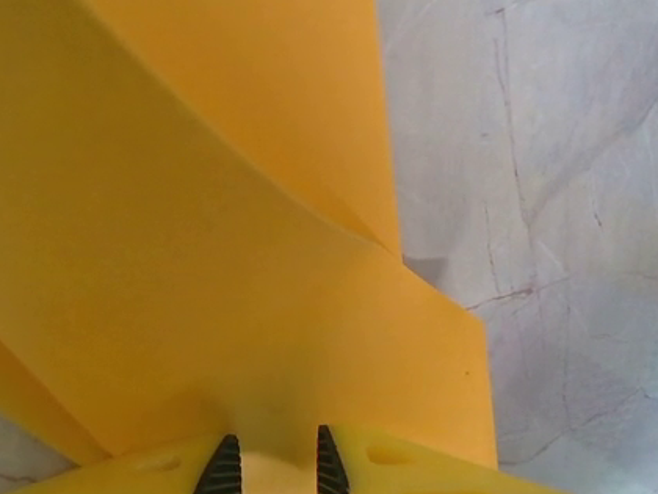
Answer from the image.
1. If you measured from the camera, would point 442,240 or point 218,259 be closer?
point 218,259
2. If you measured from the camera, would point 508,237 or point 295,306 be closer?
point 295,306
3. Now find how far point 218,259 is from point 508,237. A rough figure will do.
about 6 centimetres
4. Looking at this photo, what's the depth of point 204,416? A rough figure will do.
about 9 centimetres
